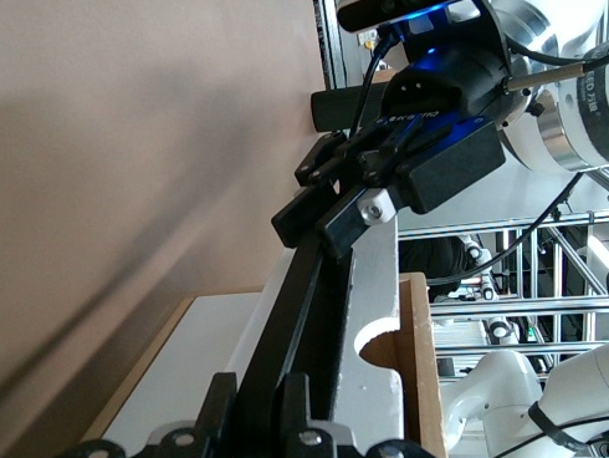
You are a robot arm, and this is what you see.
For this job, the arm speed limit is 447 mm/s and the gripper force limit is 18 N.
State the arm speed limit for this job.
The arm speed limit is 447 mm/s.
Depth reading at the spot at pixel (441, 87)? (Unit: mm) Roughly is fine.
About 282 millimetres.
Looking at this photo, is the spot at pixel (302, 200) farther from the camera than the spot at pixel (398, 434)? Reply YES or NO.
YES.
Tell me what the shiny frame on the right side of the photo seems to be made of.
The shiny frame seems to be made of metal.
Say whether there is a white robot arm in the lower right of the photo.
Yes, there is a white robot arm in the lower right.
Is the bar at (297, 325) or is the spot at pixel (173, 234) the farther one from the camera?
The spot at pixel (173, 234).
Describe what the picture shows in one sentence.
A black robot gripper is seen close up beside a white box-like object with a rounded cutout, with white robot arms and metal framing to the right and a plain brownish surface to the left.
